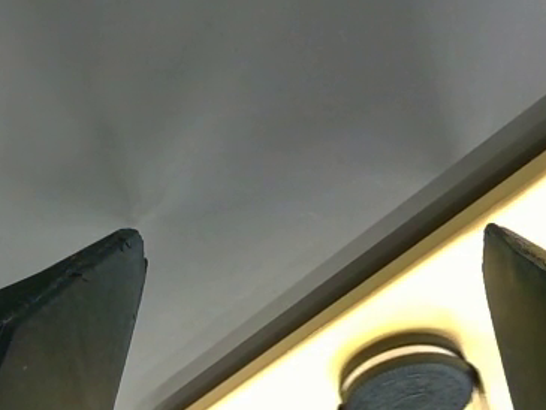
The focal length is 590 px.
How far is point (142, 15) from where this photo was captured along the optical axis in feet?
0.409

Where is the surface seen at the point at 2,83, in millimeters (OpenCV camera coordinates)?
(-60, -27, 131)

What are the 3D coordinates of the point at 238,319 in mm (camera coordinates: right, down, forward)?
(-11, 36, 187)

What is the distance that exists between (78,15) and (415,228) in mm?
106

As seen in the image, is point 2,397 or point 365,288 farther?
point 365,288

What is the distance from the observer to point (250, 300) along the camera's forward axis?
18.2cm

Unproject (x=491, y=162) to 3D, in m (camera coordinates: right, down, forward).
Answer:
(0.061, -0.012, 0.158)

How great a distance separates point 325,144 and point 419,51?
3.3cm

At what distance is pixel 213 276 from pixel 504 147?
0.090m

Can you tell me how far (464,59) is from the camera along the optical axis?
0.138m

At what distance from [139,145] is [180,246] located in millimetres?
34

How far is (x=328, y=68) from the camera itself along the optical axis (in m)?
0.136

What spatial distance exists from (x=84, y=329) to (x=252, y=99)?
63 mm

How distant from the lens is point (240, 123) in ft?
0.470

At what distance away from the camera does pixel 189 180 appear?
0.152 meters

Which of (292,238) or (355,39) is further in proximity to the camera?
(292,238)

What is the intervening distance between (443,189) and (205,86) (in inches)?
2.86

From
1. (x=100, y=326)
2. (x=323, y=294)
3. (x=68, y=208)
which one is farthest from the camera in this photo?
(x=323, y=294)

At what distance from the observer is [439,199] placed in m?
0.165

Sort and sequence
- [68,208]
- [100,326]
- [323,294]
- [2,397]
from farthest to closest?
[323,294] → [68,208] → [100,326] → [2,397]

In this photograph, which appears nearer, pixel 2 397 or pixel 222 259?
pixel 2 397

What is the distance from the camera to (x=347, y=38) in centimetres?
13.2

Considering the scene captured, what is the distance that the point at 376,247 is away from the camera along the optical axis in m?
0.174
